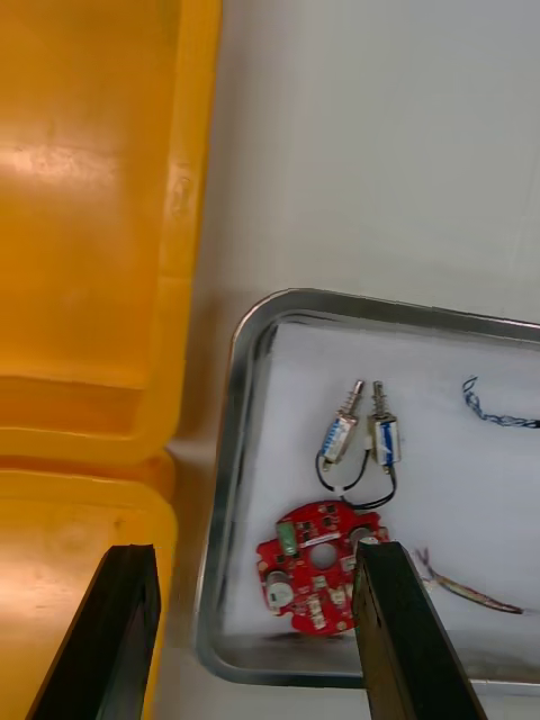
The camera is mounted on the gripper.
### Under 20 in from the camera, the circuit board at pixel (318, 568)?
Yes

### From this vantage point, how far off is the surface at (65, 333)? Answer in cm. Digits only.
26.3

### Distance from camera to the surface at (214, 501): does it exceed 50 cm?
No

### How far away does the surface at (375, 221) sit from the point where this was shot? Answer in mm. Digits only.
271

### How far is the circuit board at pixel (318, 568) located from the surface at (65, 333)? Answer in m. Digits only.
0.223

